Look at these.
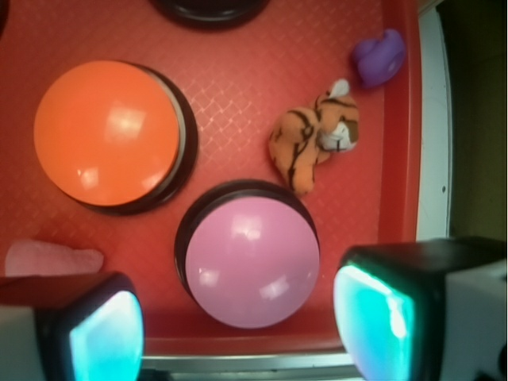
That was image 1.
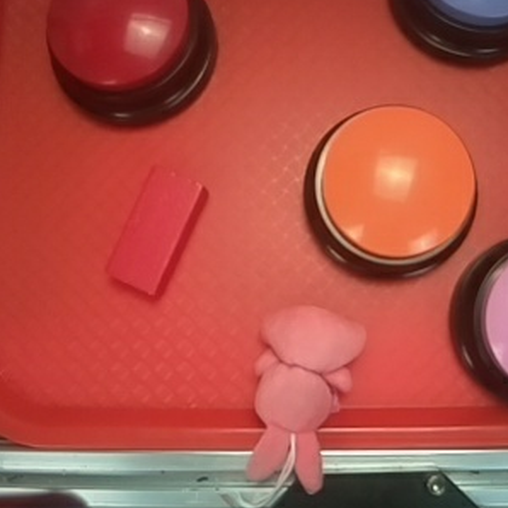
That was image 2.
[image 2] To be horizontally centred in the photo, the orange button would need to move left.
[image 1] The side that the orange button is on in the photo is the left.
